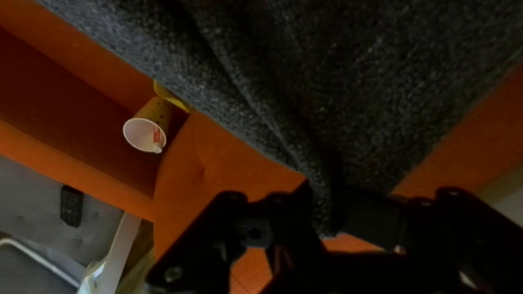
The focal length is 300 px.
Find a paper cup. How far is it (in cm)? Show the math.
Pixel: (146, 129)
Opposite edges: (141, 150), (152, 98)
Size in the image = sqrt((152 - 141)**2 + (150 - 98)**2) = 53 px
Physical size ~ 11.9 cm
Distance from the camera = focal length * physical size / size in the image = 300 * 11.9 / 53 = 67.4 cm
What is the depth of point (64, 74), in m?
0.670
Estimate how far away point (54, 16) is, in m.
0.612
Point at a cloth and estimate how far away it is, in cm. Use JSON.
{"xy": [340, 81], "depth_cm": 12.6}
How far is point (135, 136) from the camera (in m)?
0.645
